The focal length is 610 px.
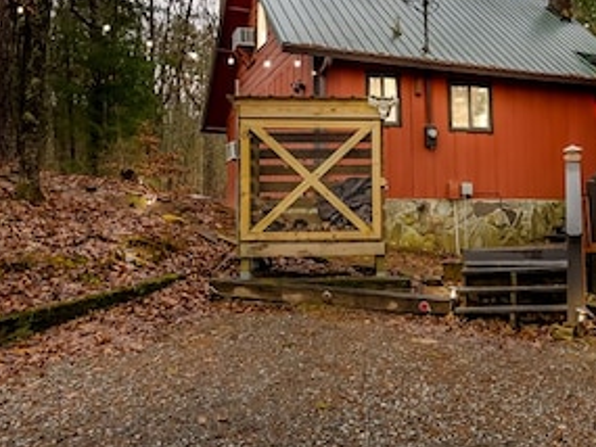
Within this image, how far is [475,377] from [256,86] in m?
11.2

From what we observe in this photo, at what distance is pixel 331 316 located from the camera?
7198 millimetres

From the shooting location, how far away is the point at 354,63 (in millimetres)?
11407

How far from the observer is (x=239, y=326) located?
6.72m

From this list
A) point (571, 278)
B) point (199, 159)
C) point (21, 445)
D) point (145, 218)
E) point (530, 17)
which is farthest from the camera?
point (199, 159)

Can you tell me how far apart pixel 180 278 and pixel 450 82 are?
22.1 ft

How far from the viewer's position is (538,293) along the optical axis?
298 inches

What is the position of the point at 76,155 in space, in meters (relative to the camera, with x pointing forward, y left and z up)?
(16.67, 5.20, 1.73)

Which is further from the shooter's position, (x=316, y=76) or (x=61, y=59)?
(x=61, y=59)

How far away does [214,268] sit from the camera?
924 cm

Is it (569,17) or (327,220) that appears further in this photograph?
(569,17)

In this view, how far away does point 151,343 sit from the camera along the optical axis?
6.25m

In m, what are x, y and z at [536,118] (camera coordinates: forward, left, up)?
(12.30, -5.16, 2.30)

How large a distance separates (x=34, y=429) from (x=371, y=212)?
451 cm

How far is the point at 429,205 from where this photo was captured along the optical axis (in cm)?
1170

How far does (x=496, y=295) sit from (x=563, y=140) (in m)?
6.40

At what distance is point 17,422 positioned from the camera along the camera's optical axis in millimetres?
4598

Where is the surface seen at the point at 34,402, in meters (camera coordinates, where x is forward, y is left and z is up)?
(4.96, 1.78, -1.26)

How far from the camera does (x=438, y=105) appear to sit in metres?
11.8

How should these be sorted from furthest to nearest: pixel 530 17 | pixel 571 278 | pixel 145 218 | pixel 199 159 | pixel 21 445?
pixel 199 159, pixel 530 17, pixel 145 218, pixel 571 278, pixel 21 445

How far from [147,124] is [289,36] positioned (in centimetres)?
597

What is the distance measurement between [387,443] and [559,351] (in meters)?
2.94
